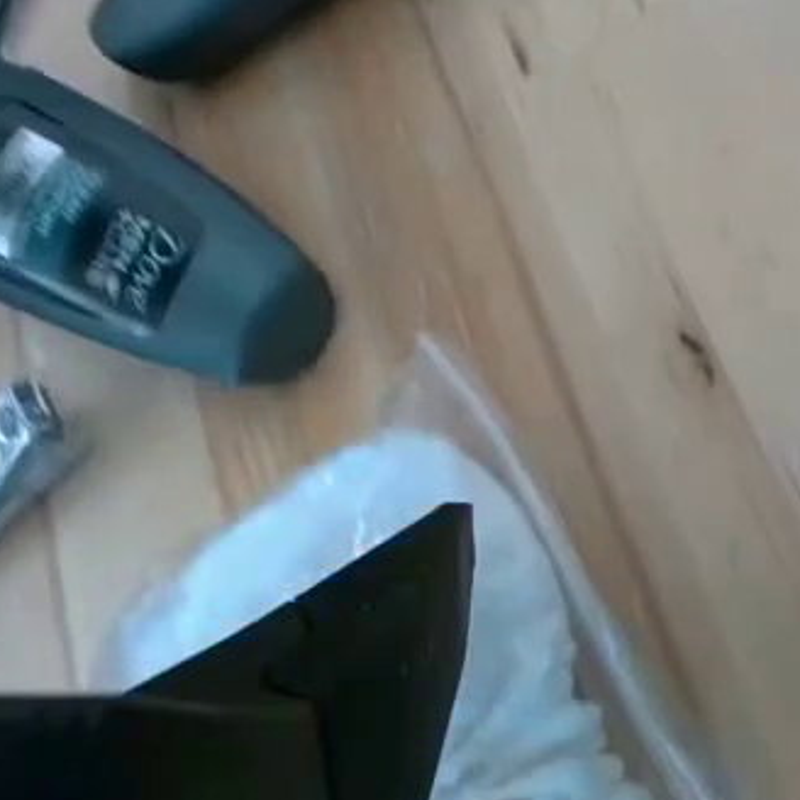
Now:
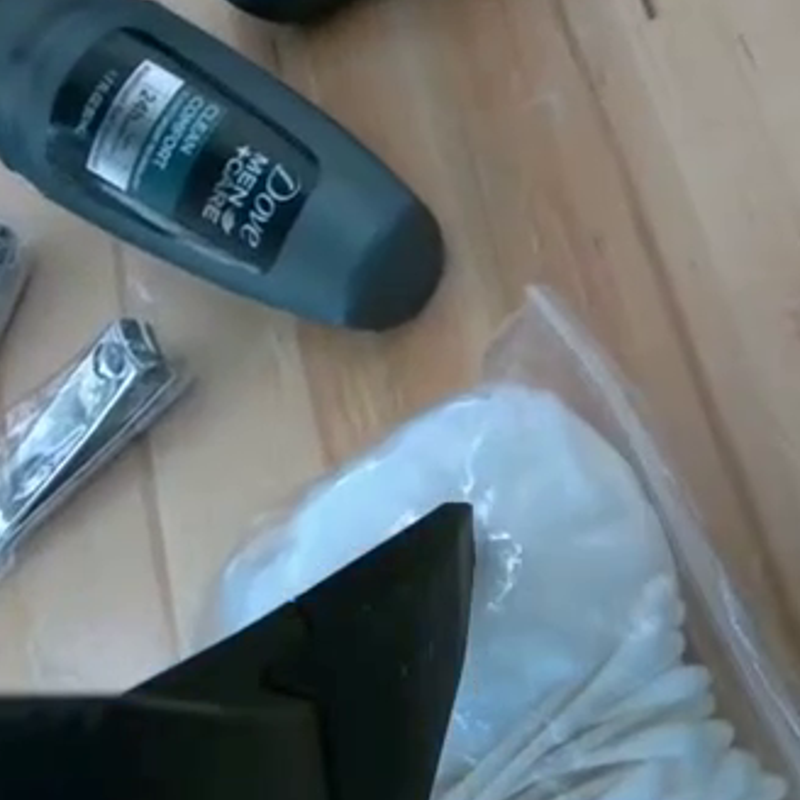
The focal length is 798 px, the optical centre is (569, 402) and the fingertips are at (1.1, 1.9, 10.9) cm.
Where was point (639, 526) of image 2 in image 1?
[530, 567]
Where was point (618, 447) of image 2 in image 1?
[509, 488]
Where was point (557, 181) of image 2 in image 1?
[441, 233]
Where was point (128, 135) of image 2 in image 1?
[8, 202]
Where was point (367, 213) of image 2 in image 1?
[254, 271]
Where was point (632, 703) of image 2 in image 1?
[524, 742]
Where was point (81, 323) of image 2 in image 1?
out of view
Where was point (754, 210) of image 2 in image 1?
[625, 256]
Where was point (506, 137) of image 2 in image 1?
[392, 191]
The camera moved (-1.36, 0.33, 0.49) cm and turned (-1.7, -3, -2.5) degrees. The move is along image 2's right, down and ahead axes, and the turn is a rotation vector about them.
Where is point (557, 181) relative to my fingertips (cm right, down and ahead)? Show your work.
Same point in image 1: (441, 233)
Lens distortion: small
Without the rotation = (441, 233) rotated by (1.7, 3, 2.5) degrees = (491, 205)
Disparity in x = 491 - 557 = -66 px
Pixels from centre = 491 - 569 = -78 px
Depth = (focal length × move right - pixels from centre × move ahead) / disparity = (798 × (-1.36) - (-78) × 0.49) / (-66) = (-1085.28 - (-38.22)) / (-66) = -1047.06 / (-66) = 15.9 cm
Right of the camera = (x - centre x) × depth / focal length = (557 - 569) × 15.9 / 798 = -0.2 cm
Down from the camera = (y - centre y) × depth / focal length = (181 - 402) × 15.9 / 798 = -4.4 cm
Offset = (right, down, depth) - fingertips = (-0.2, -4.4, 15.9) - (1.1, 1.9, 10.9) = (-1.3, -6.3, 5.0) cm
Would the fingertips close on that exact spot? no
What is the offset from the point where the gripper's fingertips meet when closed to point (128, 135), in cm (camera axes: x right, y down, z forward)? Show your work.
Same point in image 1: (8, 202)
Lens distortion: small
Without the rotation = (8, 202) rotated by (1.7, 3, 2.5) degrees = (73, 161)
Disparity in x = 73 - 128 = -55 px
Pixels from centre = 73 - 569 = -496 px
Depth = (focal length × move right - pixels from centre × move ahead) / disparity = (798 × (-1.36) - (-496) × 0.49) / (-55) = (-1085.28 - (-243.04)) / (-55) = -842.24 / (-55) = 15.3 cm
Right of the camera = (x - centre x) × depth / focal length = (128 - 569) × 15.3 / 798 = -8.5 cm
Down from the camera = (y - centre y) × depth / focal length = (135 - 402) × 15.3 / 798 = -5.1 cm
Offset = (right, down, depth) - fingertips = (-8.5, -5.1, 15.3) - (1.1, 1.9, 10.9) = (-9.6, -7.0, 4.4) cm
Would the fingertips close on that exact spot? no
